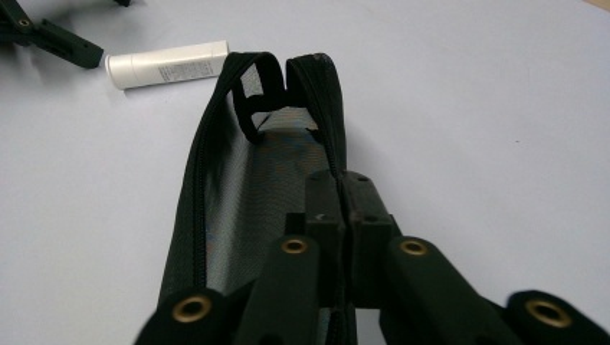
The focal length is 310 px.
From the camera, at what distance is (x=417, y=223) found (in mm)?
177

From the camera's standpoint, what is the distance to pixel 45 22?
236mm

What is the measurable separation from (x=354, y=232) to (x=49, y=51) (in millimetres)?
291

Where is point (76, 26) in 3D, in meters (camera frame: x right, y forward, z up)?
(-0.220, 0.300, 0.141)

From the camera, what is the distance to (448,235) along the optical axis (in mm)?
173

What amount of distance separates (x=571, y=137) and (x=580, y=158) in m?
0.017

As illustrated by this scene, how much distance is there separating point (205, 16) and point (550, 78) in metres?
0.295

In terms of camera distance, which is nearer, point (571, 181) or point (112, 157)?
point (571, 181)

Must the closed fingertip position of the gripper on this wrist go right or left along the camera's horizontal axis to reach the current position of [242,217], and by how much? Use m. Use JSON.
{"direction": "left", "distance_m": 0.043}

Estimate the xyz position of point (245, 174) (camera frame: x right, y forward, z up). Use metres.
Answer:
(-0.035, 0.186, -0.001)

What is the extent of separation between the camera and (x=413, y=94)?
22.9 centimetres

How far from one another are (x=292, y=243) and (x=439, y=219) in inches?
5.23

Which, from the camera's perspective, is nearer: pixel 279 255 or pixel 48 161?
pixel 279 255

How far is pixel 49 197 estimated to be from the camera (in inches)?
7.84

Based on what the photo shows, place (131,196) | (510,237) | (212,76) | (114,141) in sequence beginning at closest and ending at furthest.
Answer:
1. (510,237)
2. (131,196)
3. (114,141)
4. (212,76)

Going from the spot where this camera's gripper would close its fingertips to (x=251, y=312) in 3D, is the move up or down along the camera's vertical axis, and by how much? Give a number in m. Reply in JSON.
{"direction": "down", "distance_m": 0.017}

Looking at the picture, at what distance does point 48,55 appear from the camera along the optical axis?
0.278 m

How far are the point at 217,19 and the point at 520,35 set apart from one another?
0.264 metres

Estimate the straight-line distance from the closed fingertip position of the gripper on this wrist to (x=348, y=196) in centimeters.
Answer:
2.4

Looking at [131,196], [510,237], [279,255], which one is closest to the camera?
[279,255]

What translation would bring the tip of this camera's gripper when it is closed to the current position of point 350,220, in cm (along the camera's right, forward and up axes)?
(0.3, -3.4, -0.6)

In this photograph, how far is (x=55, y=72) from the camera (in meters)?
0.264

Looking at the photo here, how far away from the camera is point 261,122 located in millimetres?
195

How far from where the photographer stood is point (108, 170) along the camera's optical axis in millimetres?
208

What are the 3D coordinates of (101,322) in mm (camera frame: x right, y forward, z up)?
(-104, 158, -77)

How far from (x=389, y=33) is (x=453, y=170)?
140mm

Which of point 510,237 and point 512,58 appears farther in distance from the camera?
point 512,58
